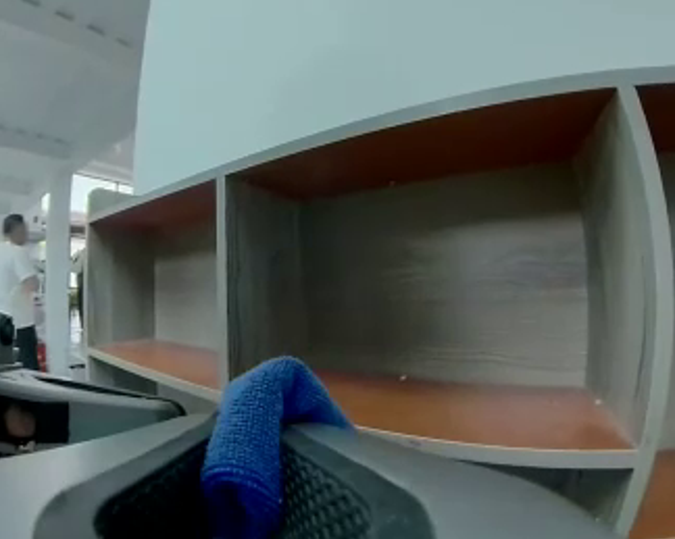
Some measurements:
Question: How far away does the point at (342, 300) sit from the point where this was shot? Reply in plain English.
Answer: From the viewpoint of this photo, the point at (342, 300) is 0.366 m away.

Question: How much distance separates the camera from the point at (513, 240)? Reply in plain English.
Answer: From the lens, the point at (513, 240) is about 0.297 m away.

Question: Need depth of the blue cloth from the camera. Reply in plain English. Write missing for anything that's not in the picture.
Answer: From the lens, the blue cloth is about 0.076 m away.

